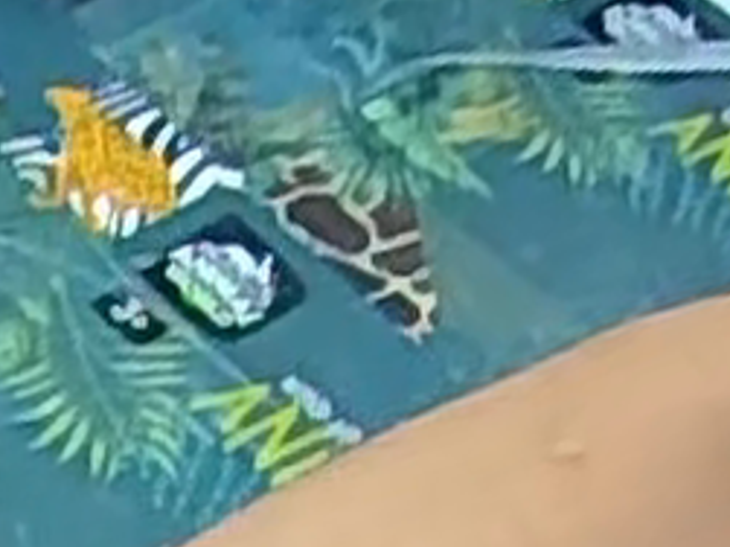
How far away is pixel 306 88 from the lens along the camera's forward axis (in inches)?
21.34

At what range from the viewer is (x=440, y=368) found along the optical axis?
0.49 metres

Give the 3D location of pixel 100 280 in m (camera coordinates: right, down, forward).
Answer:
(-0.056, 0.002, 0.490)

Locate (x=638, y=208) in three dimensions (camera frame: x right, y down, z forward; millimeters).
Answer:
(61, -15, 531)

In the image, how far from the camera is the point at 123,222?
50.6 centimetres

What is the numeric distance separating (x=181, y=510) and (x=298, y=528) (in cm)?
8.0

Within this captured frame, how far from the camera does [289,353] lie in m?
0.49

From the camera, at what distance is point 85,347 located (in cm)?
47.8

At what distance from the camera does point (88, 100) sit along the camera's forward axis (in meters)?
0.53

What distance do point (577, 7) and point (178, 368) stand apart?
156mm

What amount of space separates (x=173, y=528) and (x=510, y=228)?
0.367ft

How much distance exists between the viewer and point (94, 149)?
516 millimetres

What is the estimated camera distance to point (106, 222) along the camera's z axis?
19.87 inches

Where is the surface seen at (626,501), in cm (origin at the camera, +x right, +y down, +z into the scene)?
(4.2, 3.7, 38.4)

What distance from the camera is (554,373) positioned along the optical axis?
0.41m
